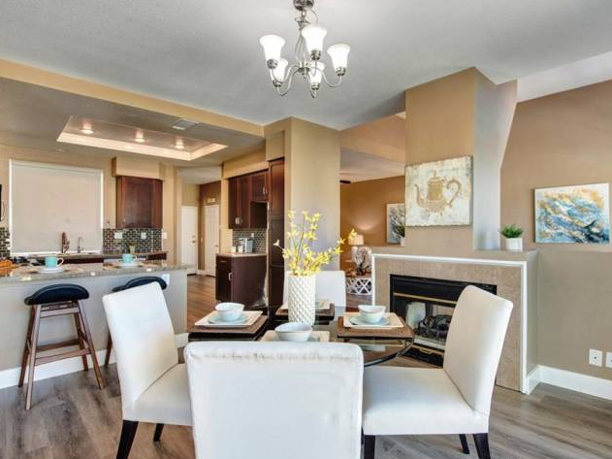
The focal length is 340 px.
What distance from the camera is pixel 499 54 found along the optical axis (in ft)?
8.84

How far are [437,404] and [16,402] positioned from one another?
2.90 meters

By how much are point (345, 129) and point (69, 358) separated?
4.19 meters

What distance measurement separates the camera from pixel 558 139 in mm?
4227

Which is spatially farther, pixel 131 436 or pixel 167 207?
pixel 167 207

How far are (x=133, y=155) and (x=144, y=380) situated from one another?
5.13 m

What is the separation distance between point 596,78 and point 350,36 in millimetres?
3234

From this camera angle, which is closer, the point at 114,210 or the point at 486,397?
the point at 486,397

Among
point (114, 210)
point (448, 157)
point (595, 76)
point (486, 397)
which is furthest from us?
point (114, 210)

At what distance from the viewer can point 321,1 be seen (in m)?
2.13

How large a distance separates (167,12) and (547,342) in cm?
381

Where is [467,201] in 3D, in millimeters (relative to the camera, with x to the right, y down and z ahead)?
(1406, -242, 2908)

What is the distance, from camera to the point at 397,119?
6.13 metres

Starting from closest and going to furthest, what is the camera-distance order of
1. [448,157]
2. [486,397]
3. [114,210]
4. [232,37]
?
[486,397] → [232,37] → [448,157] → [114,210]

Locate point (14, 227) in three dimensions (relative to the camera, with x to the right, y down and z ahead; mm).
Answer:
(-4393, -26, 5341)

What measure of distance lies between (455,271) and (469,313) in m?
1.34

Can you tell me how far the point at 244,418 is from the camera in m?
1.08

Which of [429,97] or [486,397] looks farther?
[429,97]

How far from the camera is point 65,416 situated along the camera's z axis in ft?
7.63

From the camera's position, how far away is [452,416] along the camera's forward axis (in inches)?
57.8

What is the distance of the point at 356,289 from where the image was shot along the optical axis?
678cm

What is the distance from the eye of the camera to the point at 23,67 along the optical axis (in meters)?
3.04

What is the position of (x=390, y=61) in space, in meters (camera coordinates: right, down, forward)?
(0.71, -1.41, 2.86)
